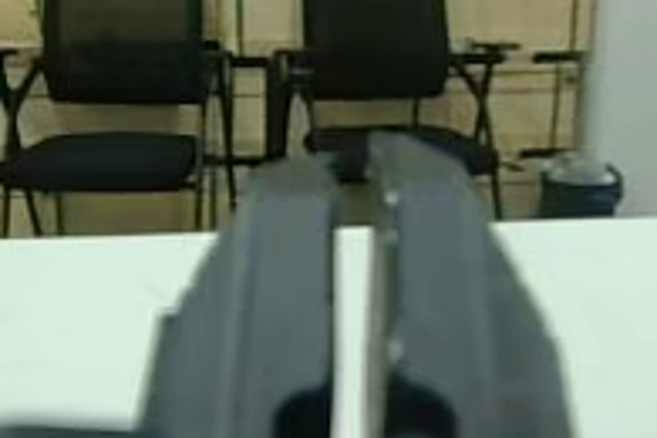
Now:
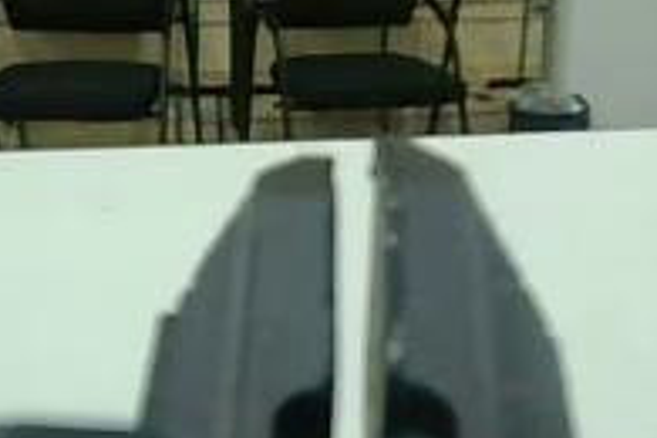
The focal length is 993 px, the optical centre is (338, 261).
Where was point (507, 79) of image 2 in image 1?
[538, 149]
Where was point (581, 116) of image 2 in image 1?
[614, 187]
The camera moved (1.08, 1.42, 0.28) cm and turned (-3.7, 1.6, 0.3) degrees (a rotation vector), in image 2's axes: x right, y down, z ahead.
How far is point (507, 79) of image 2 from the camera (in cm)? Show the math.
In image 1: (538, 149)
Lens distortion: small
Without the rotation = (538, 149) rotated by (3.7, -1.6, -0.3) degrees = (510, 83)
Parallax in y = 83 − 79 = 4 px, too small to triangulate
Depth ≈ 281.5 cm
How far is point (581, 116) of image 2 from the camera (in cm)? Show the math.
In image 1: (614, 187)
Lens distortion: small
Without the rotation = (614, 187) rotated by (3.7, -1.6, -0.3) degrees = (586, 122)
Parallax in y = 122 − 116 = 6 px, too small to triangulate
Depth ≈ 260.2 cm
